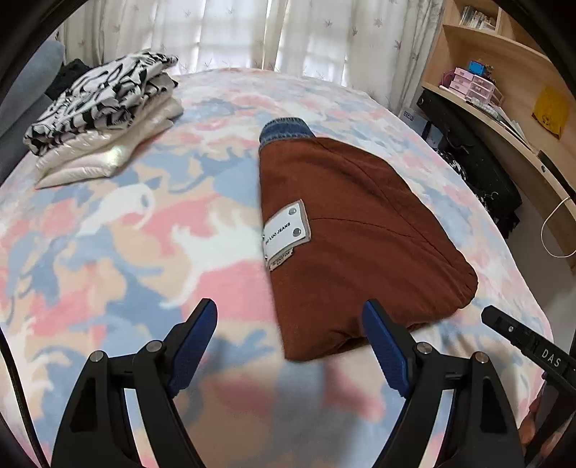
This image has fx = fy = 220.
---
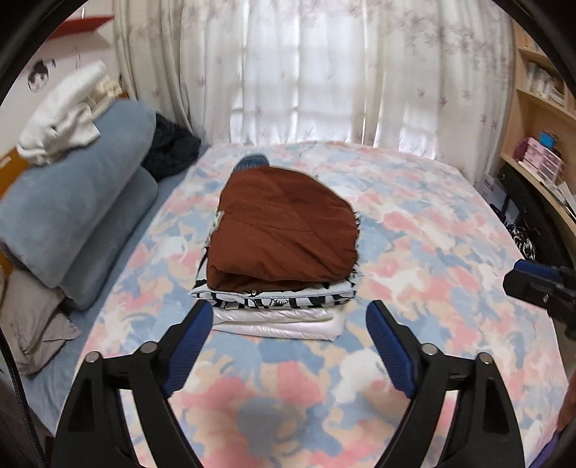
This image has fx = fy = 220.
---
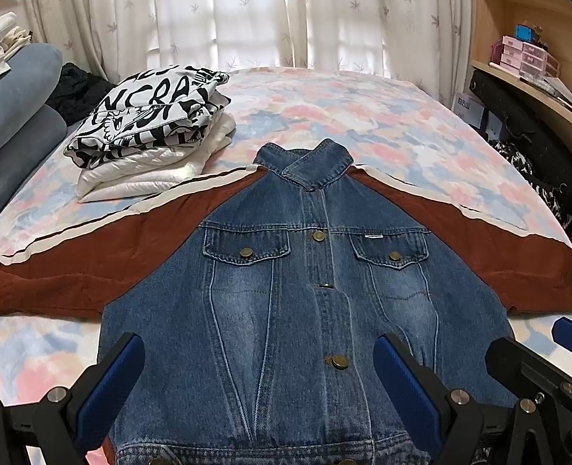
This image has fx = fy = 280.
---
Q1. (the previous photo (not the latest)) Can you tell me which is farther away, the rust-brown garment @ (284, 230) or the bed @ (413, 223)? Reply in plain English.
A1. Out of the rust-brown garment @ (284, 230) and the bed @ (413, 223), the one further from the camera is the bed.

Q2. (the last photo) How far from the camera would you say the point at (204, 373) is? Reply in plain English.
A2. The depth of the point at (204, 373) is 22.4 cm.

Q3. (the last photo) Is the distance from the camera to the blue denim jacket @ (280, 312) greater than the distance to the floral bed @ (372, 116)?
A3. Nope.

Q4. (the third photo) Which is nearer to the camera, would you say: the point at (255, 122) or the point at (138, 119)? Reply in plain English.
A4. The nearer to the camera, of the point at (255, 122) and the point at (138, 119), is the point at (138, 119).

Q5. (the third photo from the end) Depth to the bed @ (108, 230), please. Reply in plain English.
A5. The z-distance from the camera to the bed @ (108, 230) is 20.9 cm.

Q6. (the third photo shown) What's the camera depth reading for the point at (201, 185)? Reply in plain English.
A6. Measured from the camera, the point at (201, 185) is 46.2 cm away.

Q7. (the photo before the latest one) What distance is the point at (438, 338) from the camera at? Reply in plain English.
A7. Looking through the camera, the point at (438, 338) is about 38.4 cm away.

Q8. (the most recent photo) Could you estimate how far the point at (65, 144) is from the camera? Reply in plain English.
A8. The range from the camera to the point at (65, 144) is 70.2 cm.

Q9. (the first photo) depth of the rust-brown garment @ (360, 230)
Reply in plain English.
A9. The estimated depth of the rust-brown garment @ (360, 230) from the camera is 19.2 cm.

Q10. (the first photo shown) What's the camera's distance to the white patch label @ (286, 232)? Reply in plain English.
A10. The camera sees the white patch label @ (286, 232) at a depth of 19.3 cm.

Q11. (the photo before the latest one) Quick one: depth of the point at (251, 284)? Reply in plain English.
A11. The camera sees the point at (251, 284) at a depth of 35.7 cm.

